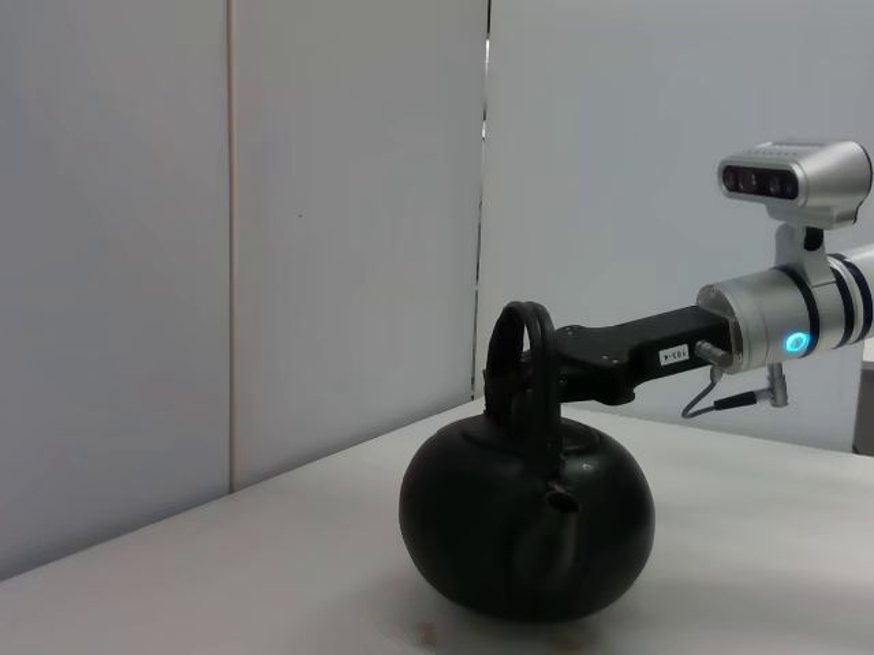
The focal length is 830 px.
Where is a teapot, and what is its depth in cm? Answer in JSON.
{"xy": [529, 515], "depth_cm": 38.9}
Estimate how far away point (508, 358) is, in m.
0.422
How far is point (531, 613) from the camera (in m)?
0.402
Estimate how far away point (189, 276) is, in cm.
57.2
